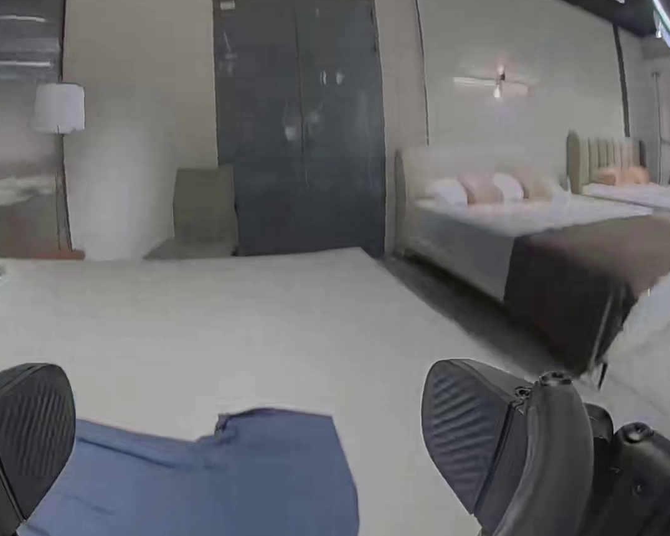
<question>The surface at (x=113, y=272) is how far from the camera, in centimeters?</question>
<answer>Its depth is about 109.9 cm.</answer>
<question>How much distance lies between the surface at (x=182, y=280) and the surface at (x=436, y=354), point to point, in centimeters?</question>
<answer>About 81.0 cm apart.</answer>
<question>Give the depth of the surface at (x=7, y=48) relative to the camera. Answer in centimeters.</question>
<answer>125.4 cm.</answer>
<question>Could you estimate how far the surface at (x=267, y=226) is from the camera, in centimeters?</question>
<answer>292.0 cm, roughly.</answer>
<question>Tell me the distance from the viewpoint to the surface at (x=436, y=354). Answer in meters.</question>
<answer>It's roughly 0.721 m from the lens.</answer>
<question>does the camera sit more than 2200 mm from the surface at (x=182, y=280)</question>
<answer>No</answer>
